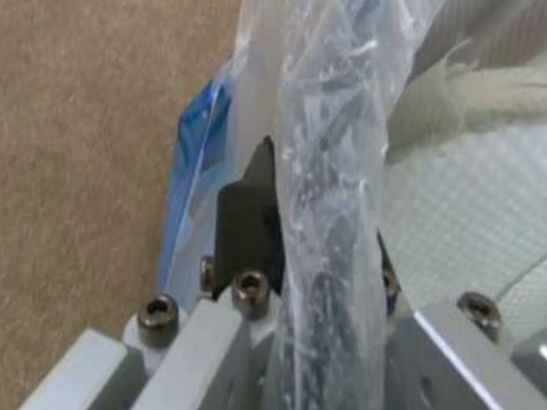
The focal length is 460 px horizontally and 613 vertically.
Input: Give me the direct distance from pixel [431, 400] to pixel [76, 194].
A) 0.10 m
B) 0.18 m
C) 0.33 m
Output: C
Input: From pixel [7, 282], how far is pixel [72, 117]?
A) 0.18 m
B) 0.11 m
Output: B
Input: whats closer to the camera pixel [7, 282] or pixel [431, 400]
A) pixel [7, 282]
B) pixel [431, 400]
Output: B
Input: So how far away from us is pixel [76, 194] in this picture?
A) 0.10 m
B) 0.19 m
C) 0.36 m
Output: C
Input: please estimate depth for pixel [163, 49]
A) 0.12 m
B) 0.06 m
C) 0.41 m
D) 0.22 m
Output: C
Input: Distance of pixel [222, 16] from the lens?
A) 1.70 m
B) 0.44 m
C) 1.09 m
D) 0.69 m
Output: B
Input: please estimate depth for pixel [93, 4]
A) 0.17 m
B) 0.60 m
C) 0.40 m
D) 0.26 m
Output: C
Input: What's the camera's distance to pixel [72, 117]?
A) 0.37 m
B) 0.26 m
Output: A
